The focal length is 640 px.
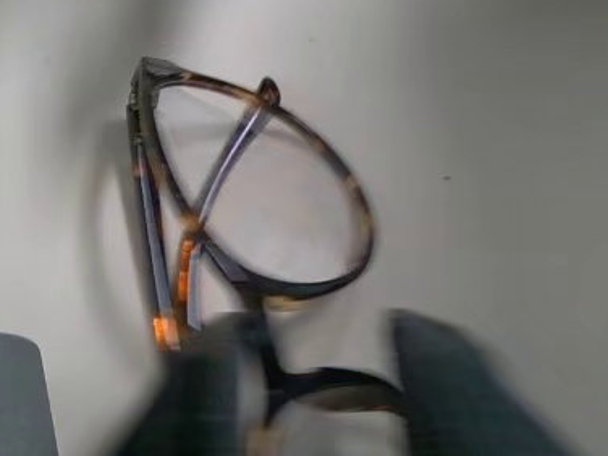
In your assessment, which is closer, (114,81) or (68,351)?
(68,351)

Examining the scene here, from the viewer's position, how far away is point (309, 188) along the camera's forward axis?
5.36 inches

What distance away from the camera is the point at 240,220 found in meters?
0.131

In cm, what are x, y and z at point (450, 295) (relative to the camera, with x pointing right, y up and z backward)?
(2.9, -1.3, -12.7)

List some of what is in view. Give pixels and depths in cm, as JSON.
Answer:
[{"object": "bridge", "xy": [254, 301], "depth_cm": 12.3}]

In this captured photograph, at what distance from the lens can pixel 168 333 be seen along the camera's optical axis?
119 millimetres

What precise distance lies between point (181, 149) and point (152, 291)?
0.033 meters

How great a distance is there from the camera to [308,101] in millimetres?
146

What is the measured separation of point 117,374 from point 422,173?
7.5 centimetres

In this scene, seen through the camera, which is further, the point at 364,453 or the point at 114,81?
the point at 114,81

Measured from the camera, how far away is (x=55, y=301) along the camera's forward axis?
0.394 feet

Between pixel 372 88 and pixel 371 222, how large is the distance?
0.113ft

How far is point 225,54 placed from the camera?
0.494ft

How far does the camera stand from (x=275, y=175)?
13.7 cm

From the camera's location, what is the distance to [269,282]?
12.3 centimetres

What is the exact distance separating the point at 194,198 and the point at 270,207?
16mm

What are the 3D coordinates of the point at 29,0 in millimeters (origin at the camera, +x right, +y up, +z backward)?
(-66, 55, -154)
